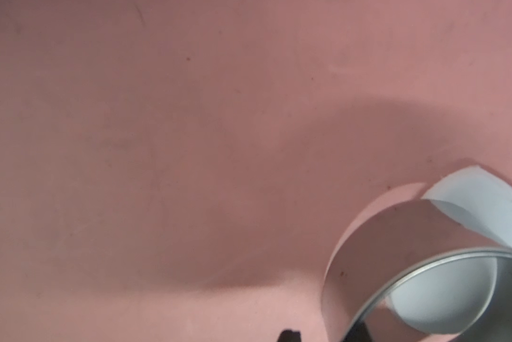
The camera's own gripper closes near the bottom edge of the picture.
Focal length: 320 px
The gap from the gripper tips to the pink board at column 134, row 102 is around 8 cm.
